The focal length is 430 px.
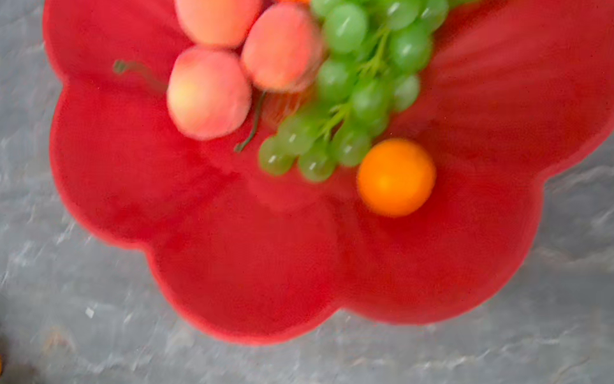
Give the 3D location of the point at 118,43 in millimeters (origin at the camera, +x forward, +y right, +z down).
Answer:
(229, -102, -74)

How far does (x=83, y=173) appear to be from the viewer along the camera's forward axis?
198 mm

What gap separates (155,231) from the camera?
19.0 centimetres

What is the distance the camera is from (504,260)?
0.546 ft

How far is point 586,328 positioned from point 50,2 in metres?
0.294

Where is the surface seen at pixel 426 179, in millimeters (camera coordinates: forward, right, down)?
(195, 51, -4)

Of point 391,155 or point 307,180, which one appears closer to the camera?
point 391,155

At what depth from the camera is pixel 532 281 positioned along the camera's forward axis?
212 mm

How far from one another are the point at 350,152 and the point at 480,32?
81 mm

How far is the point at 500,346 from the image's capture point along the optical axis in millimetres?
207

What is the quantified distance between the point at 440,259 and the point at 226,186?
4.45 inches

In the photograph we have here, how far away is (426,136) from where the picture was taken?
226 millimetres

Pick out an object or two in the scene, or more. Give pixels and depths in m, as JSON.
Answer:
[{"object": "scalloped red fruit bowl", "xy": [259, 280], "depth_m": 0.190}]

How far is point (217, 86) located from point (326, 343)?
0.130m

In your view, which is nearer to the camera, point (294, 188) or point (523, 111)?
point (523, 111)

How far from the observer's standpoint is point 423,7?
0.672 ft

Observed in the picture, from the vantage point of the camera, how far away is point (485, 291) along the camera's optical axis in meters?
0.164

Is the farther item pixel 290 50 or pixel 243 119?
pixel 243 119
